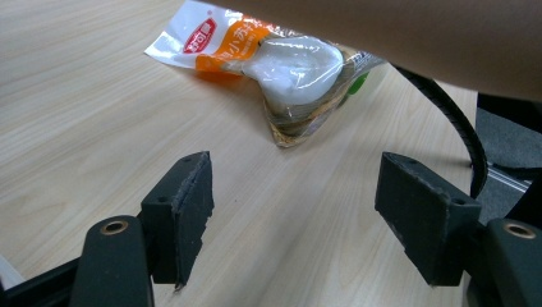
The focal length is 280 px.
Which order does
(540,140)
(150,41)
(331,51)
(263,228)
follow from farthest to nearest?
(540,140), (150,41), (331,51), (263,228)

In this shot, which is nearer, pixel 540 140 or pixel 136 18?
pixel 136 18

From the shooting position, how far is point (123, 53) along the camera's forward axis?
28.1 centimetres

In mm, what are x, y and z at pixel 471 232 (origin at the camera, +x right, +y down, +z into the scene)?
(50, 20, 69)

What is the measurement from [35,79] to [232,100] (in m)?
0.169

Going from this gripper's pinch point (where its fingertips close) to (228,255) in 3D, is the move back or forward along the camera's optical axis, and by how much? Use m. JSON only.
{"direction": "forward", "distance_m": 0.053}

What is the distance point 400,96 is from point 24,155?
34.2 cm

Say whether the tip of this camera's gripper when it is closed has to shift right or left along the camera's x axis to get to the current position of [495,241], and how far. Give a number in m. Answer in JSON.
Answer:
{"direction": "right", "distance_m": 0.038}

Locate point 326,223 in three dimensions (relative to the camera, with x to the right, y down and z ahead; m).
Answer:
(0.039, 0.048, 0.189)

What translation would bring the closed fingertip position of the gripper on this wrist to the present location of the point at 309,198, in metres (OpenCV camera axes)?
(0.018, 0.027, 0.087)

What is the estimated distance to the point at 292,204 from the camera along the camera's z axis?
0.195 meters

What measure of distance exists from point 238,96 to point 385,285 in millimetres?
193

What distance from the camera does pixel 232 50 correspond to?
10.84 inches

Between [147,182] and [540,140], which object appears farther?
[540,140]

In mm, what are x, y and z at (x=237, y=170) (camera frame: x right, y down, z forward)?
(-24, 13, 207)

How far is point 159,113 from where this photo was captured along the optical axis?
23.3 cm

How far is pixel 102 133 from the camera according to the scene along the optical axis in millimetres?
210

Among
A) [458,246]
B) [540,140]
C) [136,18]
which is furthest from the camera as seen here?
[540,140]

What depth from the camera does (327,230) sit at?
18.6 cm

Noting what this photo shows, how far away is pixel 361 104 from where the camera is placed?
0.937 ft

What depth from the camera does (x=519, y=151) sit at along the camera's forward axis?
129.4 cm

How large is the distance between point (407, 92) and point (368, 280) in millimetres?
229

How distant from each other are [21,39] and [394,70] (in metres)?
0.407

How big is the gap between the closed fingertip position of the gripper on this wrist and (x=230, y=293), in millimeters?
87

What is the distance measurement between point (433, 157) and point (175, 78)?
252 mm

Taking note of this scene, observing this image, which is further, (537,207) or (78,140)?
(537,207)

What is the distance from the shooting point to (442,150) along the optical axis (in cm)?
25.8
